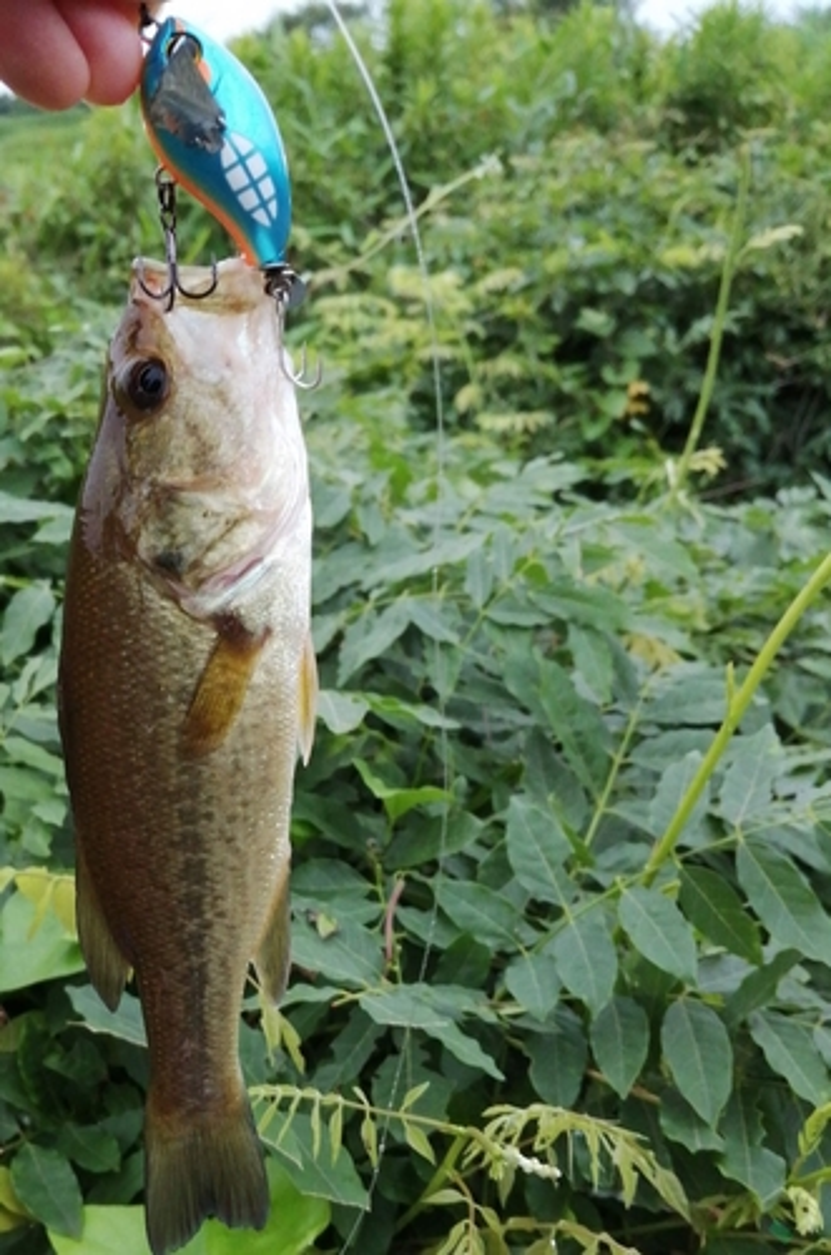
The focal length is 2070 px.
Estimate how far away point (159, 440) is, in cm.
43.3
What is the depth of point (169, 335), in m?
0.425
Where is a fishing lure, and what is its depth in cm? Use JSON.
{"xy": [219, 159], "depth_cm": 40.4}
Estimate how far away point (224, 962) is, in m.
0.443
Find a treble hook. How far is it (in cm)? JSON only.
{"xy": [171, 247], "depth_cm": 41.2}
